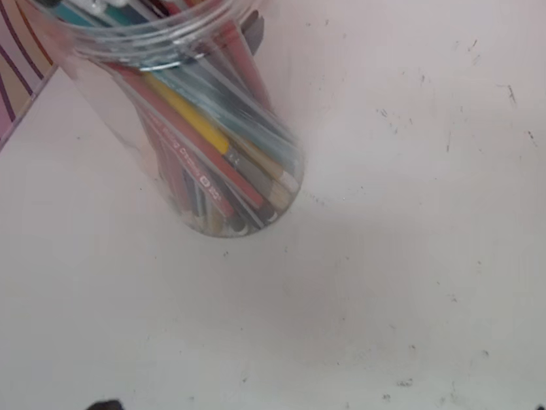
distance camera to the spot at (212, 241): 0.26 m
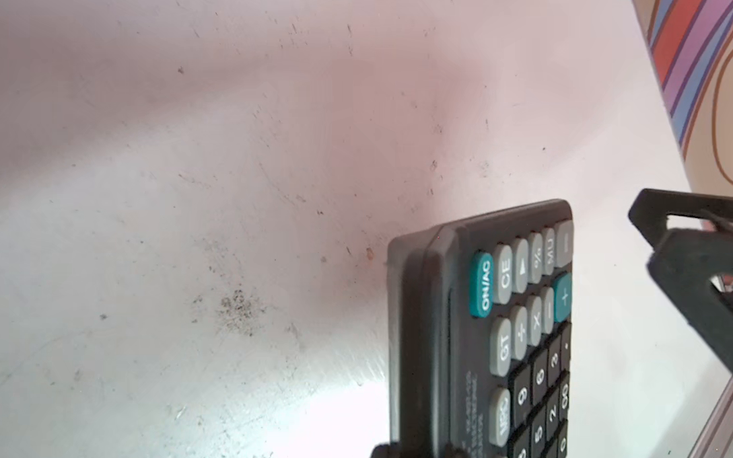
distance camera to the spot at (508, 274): 0.11 m
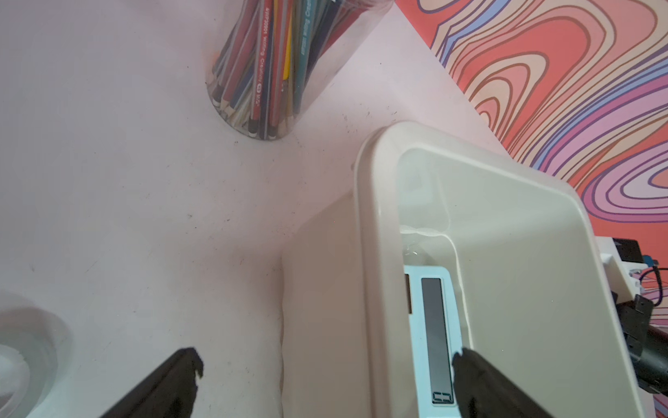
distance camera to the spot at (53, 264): 0.15 m
